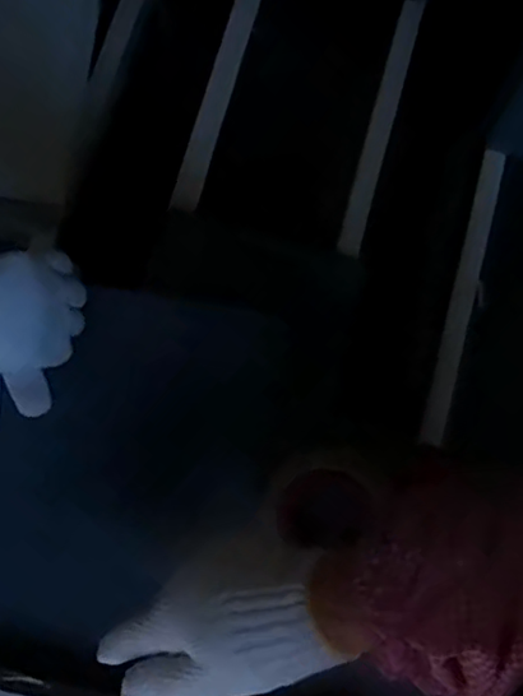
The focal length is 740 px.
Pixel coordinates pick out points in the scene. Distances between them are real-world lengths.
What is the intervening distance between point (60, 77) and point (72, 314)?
80.2 cm

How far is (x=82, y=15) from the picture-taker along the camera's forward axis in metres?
1.27

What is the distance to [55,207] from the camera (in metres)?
1.17

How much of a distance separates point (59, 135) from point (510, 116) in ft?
2.99

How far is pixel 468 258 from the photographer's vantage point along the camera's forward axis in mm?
1300

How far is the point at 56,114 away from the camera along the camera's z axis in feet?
3.96

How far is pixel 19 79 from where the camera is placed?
47.46 inches

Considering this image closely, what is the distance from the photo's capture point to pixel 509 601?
316mm

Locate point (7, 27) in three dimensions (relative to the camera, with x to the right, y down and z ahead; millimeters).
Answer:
(-407, -501, 1230)

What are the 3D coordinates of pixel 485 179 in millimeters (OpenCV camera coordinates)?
(358, -264, 1296)

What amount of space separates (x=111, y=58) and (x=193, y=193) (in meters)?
0.26

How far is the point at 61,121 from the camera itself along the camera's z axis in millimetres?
1208

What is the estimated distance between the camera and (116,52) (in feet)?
4.16

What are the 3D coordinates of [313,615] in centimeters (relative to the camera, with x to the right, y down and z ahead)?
(2.4, 12.5, 33.6)

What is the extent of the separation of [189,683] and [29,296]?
302 mm

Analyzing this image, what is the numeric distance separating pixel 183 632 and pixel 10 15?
115.9 centimetres

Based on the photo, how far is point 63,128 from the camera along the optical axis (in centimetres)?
120.6

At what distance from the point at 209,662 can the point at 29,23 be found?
45.88 inches
